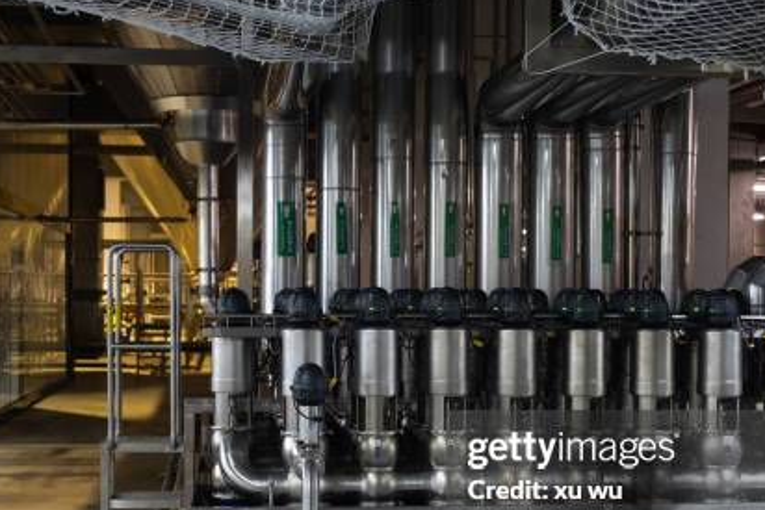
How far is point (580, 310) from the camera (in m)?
4.562
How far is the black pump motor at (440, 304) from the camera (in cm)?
444.9
